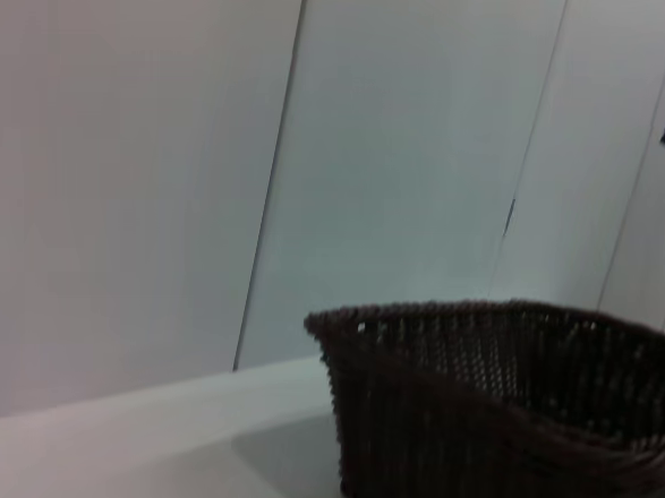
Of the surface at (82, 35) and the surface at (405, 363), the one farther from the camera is the surface at (82, 35).
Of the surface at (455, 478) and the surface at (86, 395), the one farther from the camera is the surface at (86, 395).
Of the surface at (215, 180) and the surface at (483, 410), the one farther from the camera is the surface at (215, 180).
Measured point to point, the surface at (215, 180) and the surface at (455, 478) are 26.9 cm apart.
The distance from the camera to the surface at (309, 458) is 46.0 cm.
